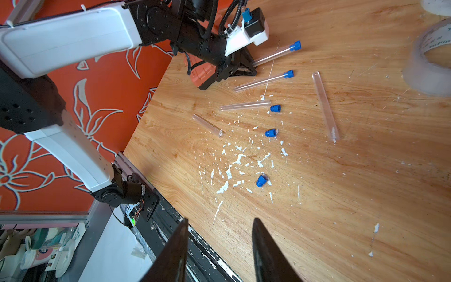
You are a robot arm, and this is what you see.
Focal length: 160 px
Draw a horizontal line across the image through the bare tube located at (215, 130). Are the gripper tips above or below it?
In the image, the gripper tips are below the bare tube located at (215, 130).
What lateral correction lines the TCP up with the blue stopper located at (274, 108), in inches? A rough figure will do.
Around 5 inches right.
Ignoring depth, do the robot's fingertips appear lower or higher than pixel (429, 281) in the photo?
The robot's fingertips are higher in the photo.
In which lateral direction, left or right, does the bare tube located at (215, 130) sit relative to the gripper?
Looks like left.
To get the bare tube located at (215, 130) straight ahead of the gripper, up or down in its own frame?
It's down in the gripper's frame.
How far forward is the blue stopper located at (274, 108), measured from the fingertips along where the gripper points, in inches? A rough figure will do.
I'd say 11 inches.
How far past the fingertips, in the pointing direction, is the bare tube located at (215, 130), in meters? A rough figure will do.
0.35 meters forward.
